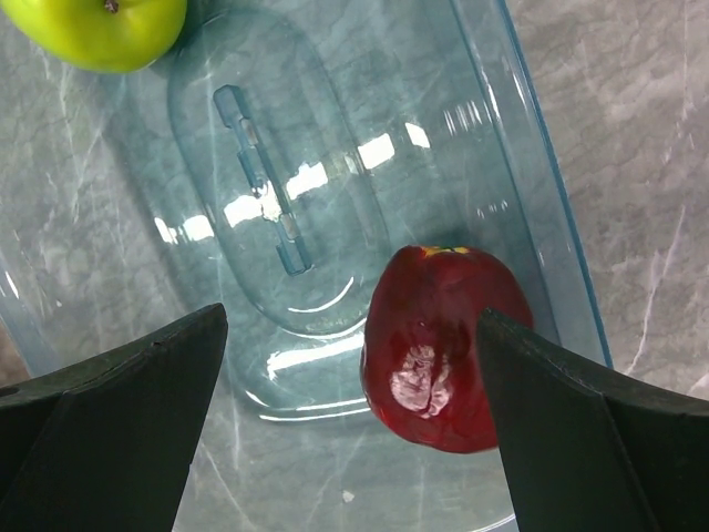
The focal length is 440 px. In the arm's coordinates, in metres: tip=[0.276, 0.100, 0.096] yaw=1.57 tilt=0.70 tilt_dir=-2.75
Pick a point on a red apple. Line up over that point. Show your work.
Red apple: pixel (422, 381)
Where the gripper would land: (380, 286)
Error right in the image ≈ 0.023 m
Error up in the image ≈ -0.030 m
Image right, in the arm's axes = (cos(yaw), sin(yaw)) = (cos(1.57), sin(1.57)) = (0.001, 1.000)
Image up, in the arm's axes = (-sin(yaw), cos(yaw)) = (-1.000, 0.001)
Move = error right × image right + error up × image up = 0.023 × (0.001, 1.000) + (-0.030) × (-1.000, 0.001) = (0.030, 0.023) m
Target = tip + move = (0.276, 0.100) + (0.030, 0.023) = (0.306, 0.123) m
Distance to move = √(0.030² + 0.023²) = 0.038 m
Lined up before moving (within 0.02 m)? 0.038 ≥ 0.02, so no
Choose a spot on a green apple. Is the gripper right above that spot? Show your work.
Green apple: pixel (100, 36)
Where the gripper would land: (380, 286)
Error right in the image ≈ -0.125 m
Error up in the image ≈ 0.106 m
Image right, in the arm's axes = (cos(yaw), sin(yaw)) = (cos(1.57), sin(1.57)) = (0.001, 1.000)
Image up, in the arm's axes = (-sin(yaw), cos(yaw)) = (-1.000, 0.001)
Move = error right × image right + error up × image up = -0.125 × (0.001, 1.000) + 0.106 × (-1.000, 0.001) = (-0.106, -0.125) m
Target = tip + move = (0.276, 0.100) + (-0.106, -0.125) = (0.170, -0.025) m
Distance to move = √((-0.106)² + (-0.125)²) = 0.164 m
Lined up (within 0.02 m)? 0.164 ≥ 0.02, so no
